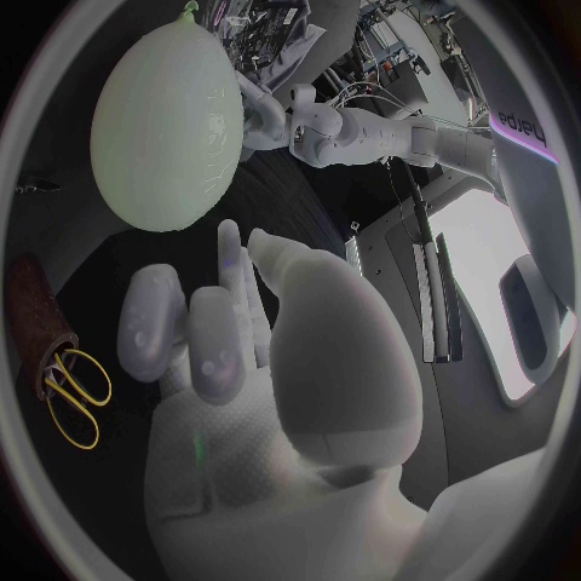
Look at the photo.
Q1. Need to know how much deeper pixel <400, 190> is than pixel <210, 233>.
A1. 1.41 meters

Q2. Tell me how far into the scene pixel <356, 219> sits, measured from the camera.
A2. 2.72 meters

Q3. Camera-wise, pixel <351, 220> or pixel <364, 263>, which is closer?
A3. pixel <364, 263>

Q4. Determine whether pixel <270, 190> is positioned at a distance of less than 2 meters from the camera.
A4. yes

